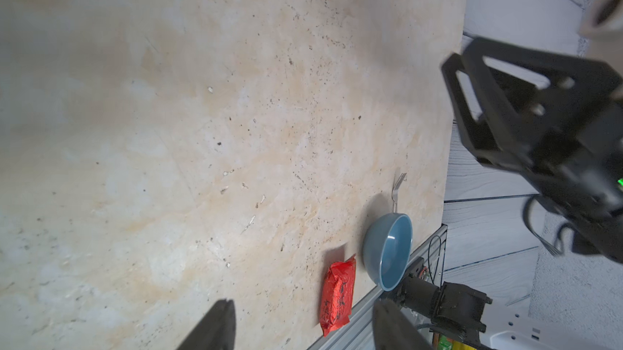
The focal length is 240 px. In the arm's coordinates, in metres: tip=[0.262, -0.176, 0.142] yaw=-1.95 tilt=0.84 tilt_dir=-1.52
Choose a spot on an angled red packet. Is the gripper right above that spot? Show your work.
Angled red packet: pixel (338, 283)
Where the gripper would land: (175, 220)
Offset right in the image ~ 0.178 m
Offset up in the image ~ -0.117 m
Image right, in the arm's axes = (cos(yaw), sin(yaw)) = (cos(-1.95), sin(-1.95)) = (-0.370, -0.929)
Image up, in the arm's axes = (-sin(yaw), cos(yaw)) = (0.929, -0.370)
Move = offset right * image right + offset up * image up = 0.178 * (-0.370, -0.929) + (-0.117) * (0.929, -0.370) = (-0.175, -0.122) m
Goal = tip + move = (0.262, -0.176) + (-0.175, -0.122) = (0.087, -0.298) m
Length of the move = sqrt((-0.175)**2 + (-0.122)**2) = 0.213 m
Lined up (within 0.02 m)? 0.213 >= 0.02, so no
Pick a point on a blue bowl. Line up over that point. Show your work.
Blue bowl: pixel (382, 232)
Where the gripper would land: (175, 220)
Offset right in the image ~ 0.276 m
Offset up in the image ~ -0.079 m
Image right, in the arm's axes = (cos(yaw), sin(yaw)) = (cos(-1.95), sin(-1.95)) = (-0.370, -0.929)
Image up, in the arm's axes = (-sin(yaw), cos(yaw)) = (0.929, -0.370)
Move = offset right * image right + offset up * image up = 0.276 * (-0.370, -0.929) + (-0.079) * (0.929, -0.370) = (-0.176, -0.227) m
Goal = tip + move = (0.262, -0.176) + (-0.176, -0.227) = (0.086, -0.403) m
Length of the move = sqrt((-0.176)**2 + (-0.227)**2) = 0.287 m
Lined up already (within 0.02 m)? 0.287 >= 0.02, so no
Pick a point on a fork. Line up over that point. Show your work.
Fork: pixel (396, 185)
Where the gripper would land: (175, 220)
Offset right in the image ~ 0.374 m
Offset up in the image ~ -0.032 m, ignoring height (the point only appears above the landing spot because of the viewpoint)
Image right, in the arm's axes = (cos(yaw), sin(yaw)) = (cos(-1.95), sin(-1.95)) = (-0.370, -0.929)
Image up, in the arm's axes = (-sin(yaw), cos(yaw)) = (0.929, -0.370)
Move = offset right * image right + offset up * image up = 0.374 * (-0.370, -0.929) + (-0.032) * (0.929, -0.370) = (-0.168, -0.336) m
Goal = tip + move = (0.262, -0.176) + (-0.168, -0.336) = (0.094, -0.512) m
Length of the move = sqrt((-0.168)**2 + (-0.336)**2) = 0.376 m
Lined up already (within 0.02 m)? 0.376 >= 0.02, so no
